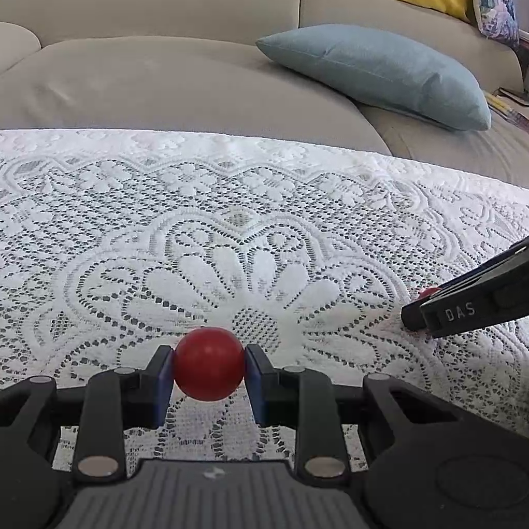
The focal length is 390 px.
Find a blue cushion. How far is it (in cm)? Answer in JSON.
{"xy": [382, 69], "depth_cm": 56.8}
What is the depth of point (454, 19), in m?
0.964
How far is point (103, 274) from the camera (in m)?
0.244
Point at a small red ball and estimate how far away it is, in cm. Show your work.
Location: (209, 359)
Endpoints: (209, 327), (209, 401)
Apparent span = 401 - 327 = 74 px
Actual span ≈ 2.9 cm
Depth = focal length · actual span / apparent span = 390 · 2.9 / 74 = 15.3 cm
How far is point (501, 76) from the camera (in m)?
1.037
